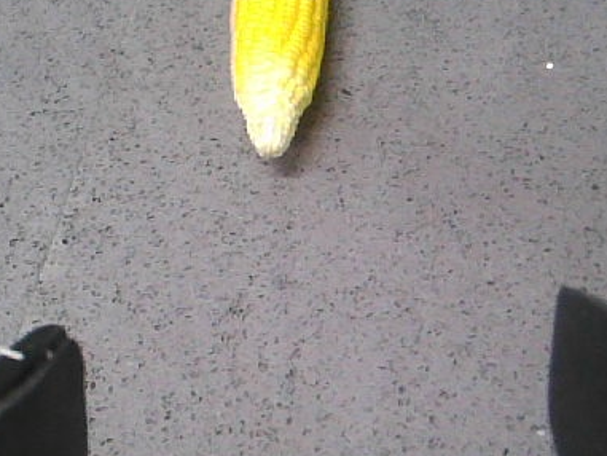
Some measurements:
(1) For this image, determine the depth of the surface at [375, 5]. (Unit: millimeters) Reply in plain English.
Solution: The camera is 431 millimeters from the surface at [375, 5].
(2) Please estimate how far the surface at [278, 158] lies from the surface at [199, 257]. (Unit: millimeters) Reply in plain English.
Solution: About 63 millimeters apart.
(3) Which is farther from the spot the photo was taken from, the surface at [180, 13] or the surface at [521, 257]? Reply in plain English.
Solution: The more distant is the surface at [180, 13].
